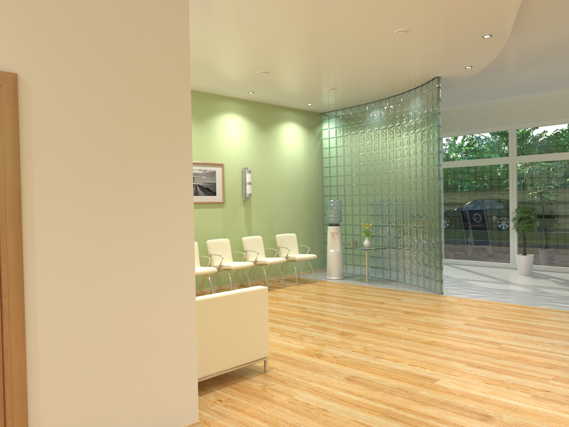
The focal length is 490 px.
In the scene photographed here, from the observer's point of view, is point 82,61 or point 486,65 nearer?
point 82,61

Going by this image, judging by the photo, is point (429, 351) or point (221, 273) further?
point (221, 273)

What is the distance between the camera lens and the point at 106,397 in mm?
2772

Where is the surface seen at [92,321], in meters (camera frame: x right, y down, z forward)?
(-1.06, 0.60, 2.71)

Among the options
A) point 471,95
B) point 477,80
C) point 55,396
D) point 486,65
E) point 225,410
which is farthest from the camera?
point 471,95

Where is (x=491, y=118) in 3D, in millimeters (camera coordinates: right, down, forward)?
(4381, -2017, 10431)

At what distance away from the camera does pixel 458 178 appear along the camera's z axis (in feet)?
36.5

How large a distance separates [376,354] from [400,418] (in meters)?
1.39

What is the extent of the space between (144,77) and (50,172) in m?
0.81

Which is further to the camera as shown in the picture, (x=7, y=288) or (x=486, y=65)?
(x=486, y=65)

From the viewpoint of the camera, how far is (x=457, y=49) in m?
6.19

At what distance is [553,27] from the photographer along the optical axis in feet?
19.4

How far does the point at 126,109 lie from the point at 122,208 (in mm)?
572

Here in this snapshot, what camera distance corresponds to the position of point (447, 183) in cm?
1131

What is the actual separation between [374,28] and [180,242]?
3.57 m

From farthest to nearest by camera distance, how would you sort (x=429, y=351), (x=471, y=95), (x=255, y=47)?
(x=471, y=95) > (x=255, y=47) > (x=429, y=351)

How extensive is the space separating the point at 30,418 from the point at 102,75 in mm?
1841

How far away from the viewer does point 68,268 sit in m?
2.62

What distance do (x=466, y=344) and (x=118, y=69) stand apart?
4.10m

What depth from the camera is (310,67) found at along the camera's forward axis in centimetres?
689

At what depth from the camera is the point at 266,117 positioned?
930cm

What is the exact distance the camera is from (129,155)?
287 cm

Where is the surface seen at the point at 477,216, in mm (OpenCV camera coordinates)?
(4247, 55, 10838)
